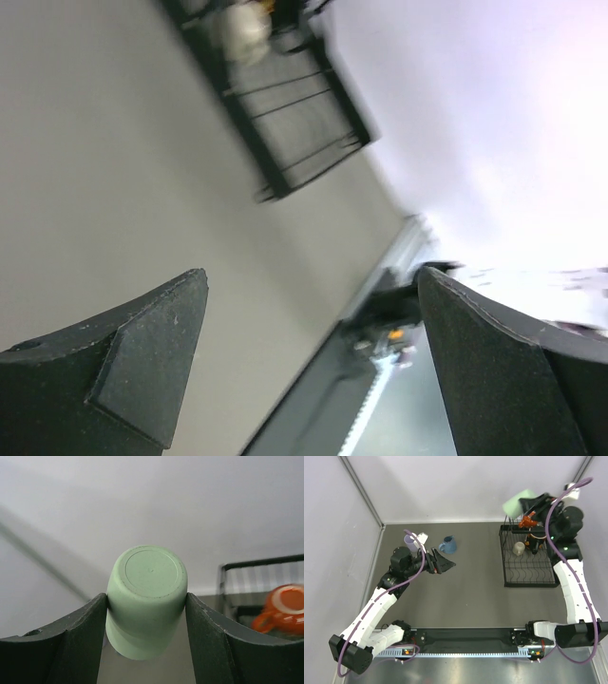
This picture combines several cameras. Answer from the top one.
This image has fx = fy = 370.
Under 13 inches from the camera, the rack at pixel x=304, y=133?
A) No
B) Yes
A

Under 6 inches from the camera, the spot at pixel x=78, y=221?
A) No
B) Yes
A

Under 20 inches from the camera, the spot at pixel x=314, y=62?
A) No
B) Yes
A

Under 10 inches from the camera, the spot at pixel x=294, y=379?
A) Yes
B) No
B

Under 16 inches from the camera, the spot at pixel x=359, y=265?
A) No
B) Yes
A

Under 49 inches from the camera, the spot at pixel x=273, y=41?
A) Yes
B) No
A

